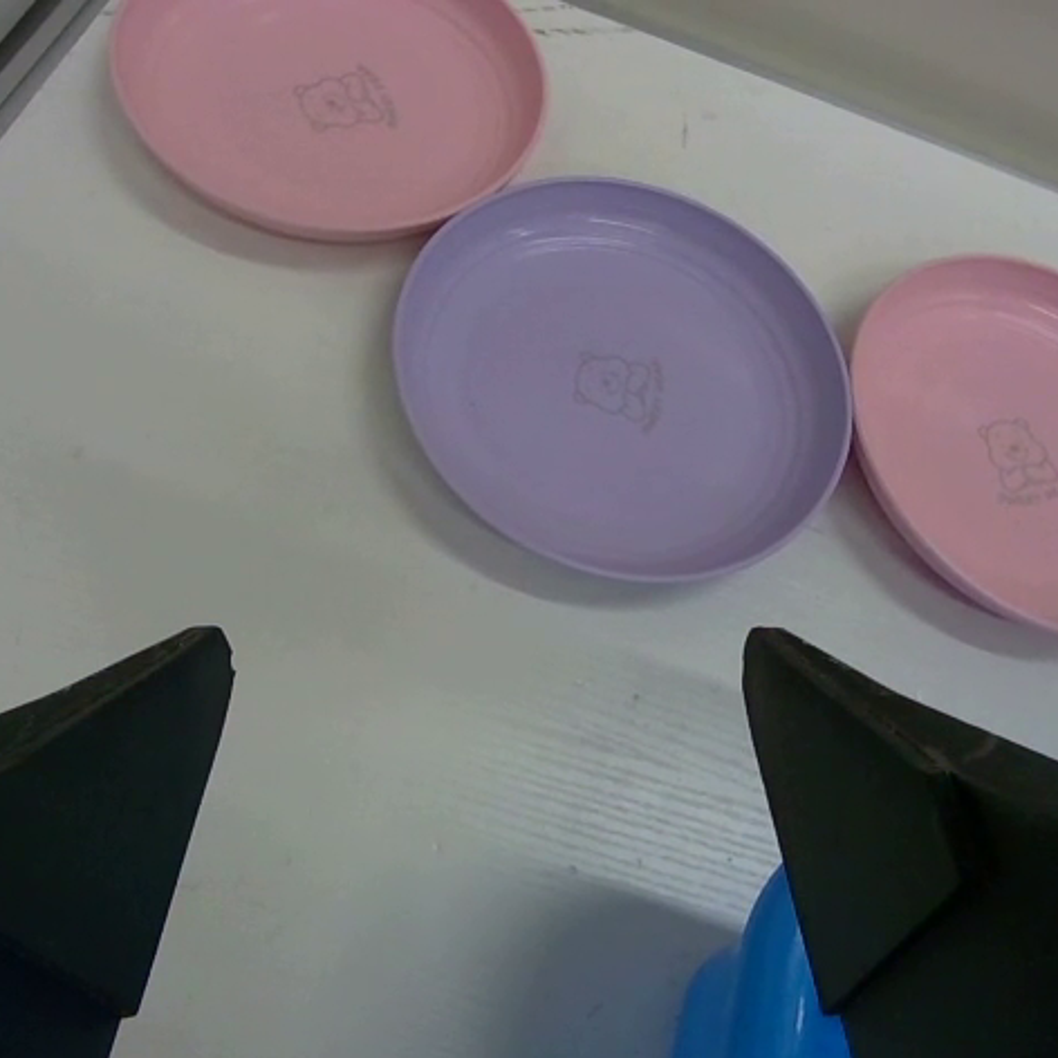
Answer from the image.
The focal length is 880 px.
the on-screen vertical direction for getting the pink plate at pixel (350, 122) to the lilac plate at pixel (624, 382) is down
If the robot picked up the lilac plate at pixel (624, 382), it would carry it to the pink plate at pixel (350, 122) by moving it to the left in the frame.
